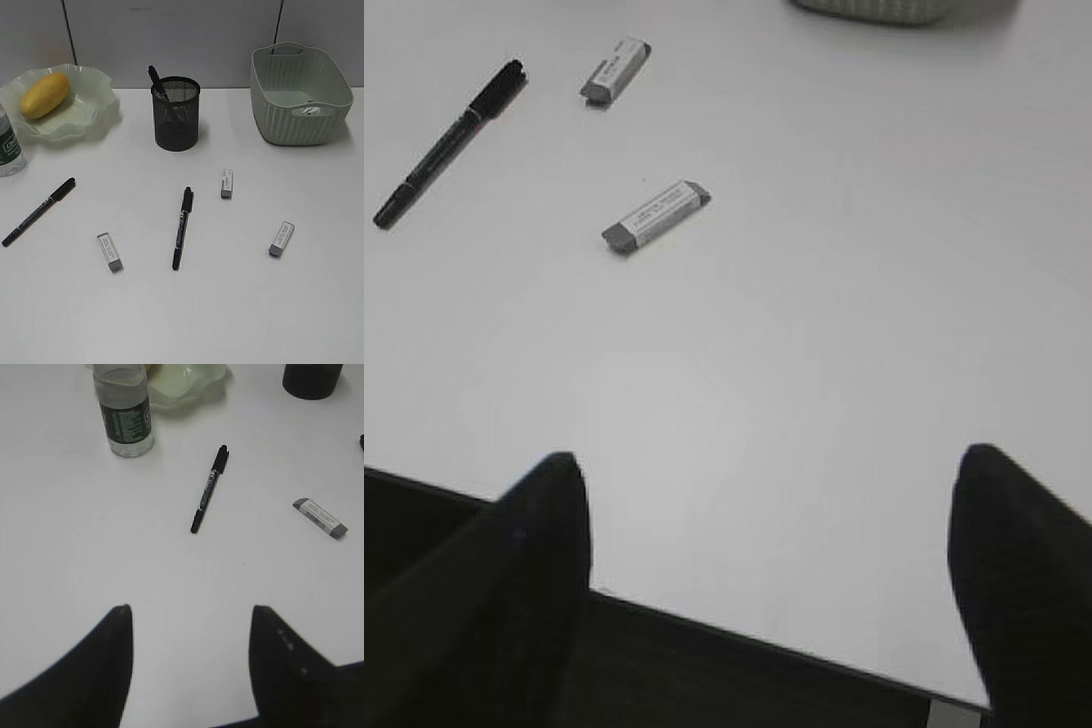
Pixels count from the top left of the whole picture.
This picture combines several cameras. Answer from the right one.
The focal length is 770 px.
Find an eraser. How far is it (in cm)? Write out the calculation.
Location: (654, 214)
Edge pixels: (609, 248), (700, 187)
Size in the image = sqrt((700 - 609)^2 + (248 - 187)^2) = 110 px
Real size ≈ 6.2 cm
Distance from the camera = focal length * real size / size in the image = 770 * 6.2 / 110 = 43.4 cm
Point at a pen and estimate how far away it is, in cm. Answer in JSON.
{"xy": [448, 142], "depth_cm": 44.9}
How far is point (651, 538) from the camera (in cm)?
33.7
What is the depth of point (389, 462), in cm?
35.7
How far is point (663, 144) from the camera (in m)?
0.458
